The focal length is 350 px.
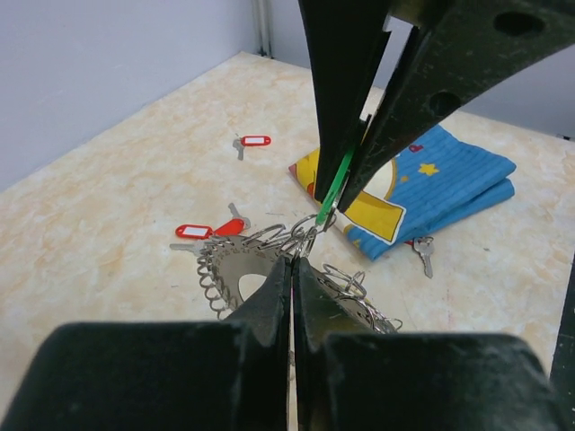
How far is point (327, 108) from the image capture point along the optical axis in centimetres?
10.7

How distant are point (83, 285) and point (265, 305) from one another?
39.3cm

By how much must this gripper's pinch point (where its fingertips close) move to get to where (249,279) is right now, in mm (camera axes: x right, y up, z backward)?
(-49, -52, -244)

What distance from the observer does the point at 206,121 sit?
61.8 cm

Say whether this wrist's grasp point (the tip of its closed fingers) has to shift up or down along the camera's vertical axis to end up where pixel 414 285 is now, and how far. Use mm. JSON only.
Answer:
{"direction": "down", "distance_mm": 57}

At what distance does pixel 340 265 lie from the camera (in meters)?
0.405

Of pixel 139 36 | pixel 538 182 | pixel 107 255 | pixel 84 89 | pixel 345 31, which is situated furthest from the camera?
pixel 139 36

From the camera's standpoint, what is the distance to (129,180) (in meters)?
0.520

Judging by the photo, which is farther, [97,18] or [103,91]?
[103,91]

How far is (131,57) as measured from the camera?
604mm

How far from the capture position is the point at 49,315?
0.377 metres

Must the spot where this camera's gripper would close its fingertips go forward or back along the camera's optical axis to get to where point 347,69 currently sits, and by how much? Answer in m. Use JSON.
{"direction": "back", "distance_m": 0.059}

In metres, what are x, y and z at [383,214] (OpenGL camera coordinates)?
(0.109, 0.002, -0.419)

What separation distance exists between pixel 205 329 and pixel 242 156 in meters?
0.528

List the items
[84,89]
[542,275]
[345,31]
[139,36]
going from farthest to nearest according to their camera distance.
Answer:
1. [139,36]
2. [84,89]
3. [542,275]
4. [345,31]

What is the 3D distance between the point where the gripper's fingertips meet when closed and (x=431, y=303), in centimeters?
27.3

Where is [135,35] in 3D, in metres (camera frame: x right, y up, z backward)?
(-0.268, 0.308, -0.593)

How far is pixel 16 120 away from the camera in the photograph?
1.647ft

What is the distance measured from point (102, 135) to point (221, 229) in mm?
330

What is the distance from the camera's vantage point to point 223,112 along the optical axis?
2.088 ft

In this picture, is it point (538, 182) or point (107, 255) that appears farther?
point (538, 182)

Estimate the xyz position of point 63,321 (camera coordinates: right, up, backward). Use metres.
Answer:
(-0.245, -0.113, -0.372)

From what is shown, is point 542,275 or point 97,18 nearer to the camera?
point 542,275

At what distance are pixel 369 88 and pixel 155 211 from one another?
0.430 meters

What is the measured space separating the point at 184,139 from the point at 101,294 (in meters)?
0.291

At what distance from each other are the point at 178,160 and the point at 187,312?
0.875ft

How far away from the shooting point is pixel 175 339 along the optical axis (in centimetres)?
3.3
